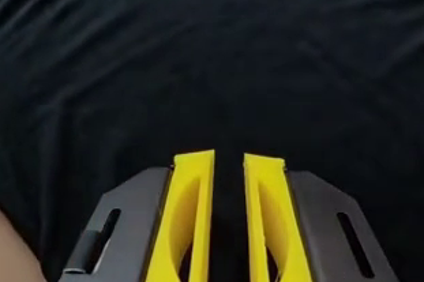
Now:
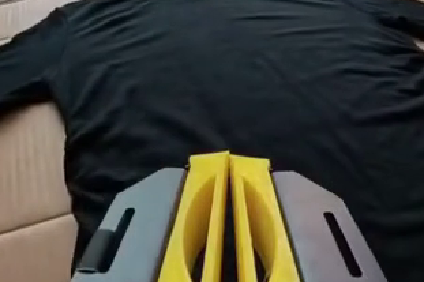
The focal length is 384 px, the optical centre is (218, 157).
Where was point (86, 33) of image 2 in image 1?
[7, 33]
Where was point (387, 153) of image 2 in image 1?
out of view
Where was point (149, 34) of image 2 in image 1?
[108, 16]
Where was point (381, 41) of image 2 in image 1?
out of view
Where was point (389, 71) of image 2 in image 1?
out of view
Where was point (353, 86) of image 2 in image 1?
out of view
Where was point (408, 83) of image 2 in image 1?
out of view
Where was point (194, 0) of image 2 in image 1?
out of view
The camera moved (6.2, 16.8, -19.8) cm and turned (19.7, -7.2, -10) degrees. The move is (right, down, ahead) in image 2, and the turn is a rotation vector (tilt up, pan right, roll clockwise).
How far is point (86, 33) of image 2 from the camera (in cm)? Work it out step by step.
Same point in image 1: (7, 33)
Lens distortion: too large to triangulate
Depth ≈ 57.1 cm
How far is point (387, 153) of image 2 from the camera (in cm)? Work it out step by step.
Same point in image 1: out of view, so can't triangulate
Depth ≈ 41.2 cm
